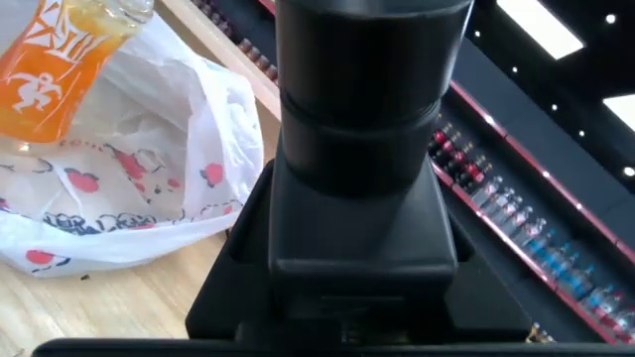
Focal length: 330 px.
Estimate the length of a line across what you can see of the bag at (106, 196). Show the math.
True span ≈ 25.6 cm
Endpoints: (23, 271), (241, 77)
Apparent span = √((241 − 23)² + (271 − 77)²) = 292 px
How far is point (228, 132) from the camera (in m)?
0.34
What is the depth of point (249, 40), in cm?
195.8
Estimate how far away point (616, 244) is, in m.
1.73
